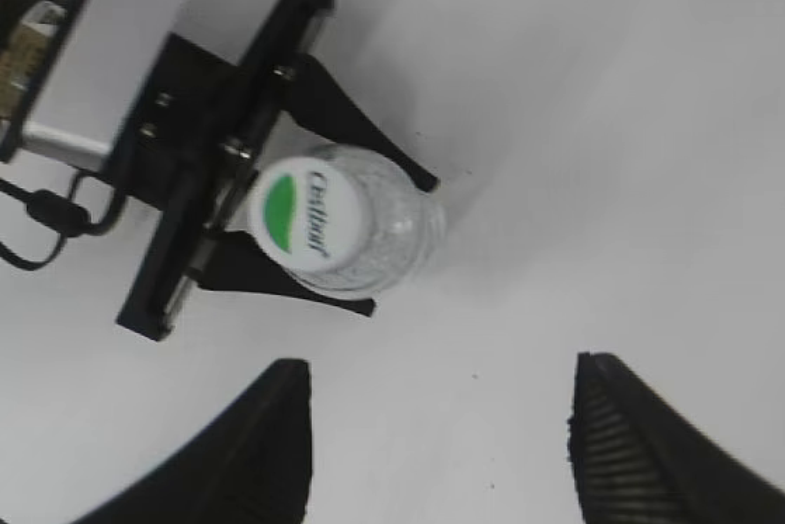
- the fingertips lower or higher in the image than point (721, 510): higher
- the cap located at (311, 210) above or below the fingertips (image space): above
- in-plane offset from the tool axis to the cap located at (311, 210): left: 3cm and up: 1cm
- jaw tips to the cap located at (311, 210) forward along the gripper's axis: 8cm
